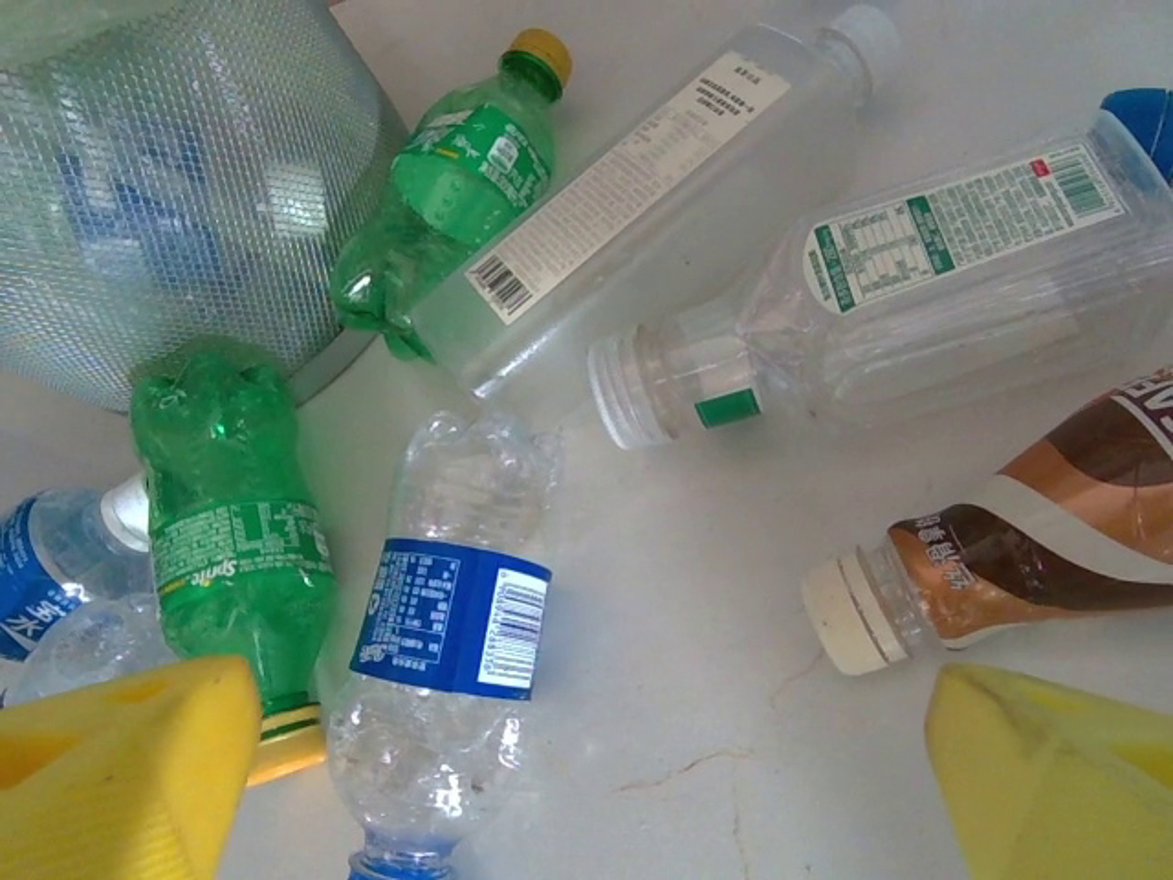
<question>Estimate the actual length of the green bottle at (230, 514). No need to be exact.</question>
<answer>around 0.15 metres</answer>
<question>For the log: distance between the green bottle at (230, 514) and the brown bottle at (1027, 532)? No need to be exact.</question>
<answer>around 0.25 metres</answer>
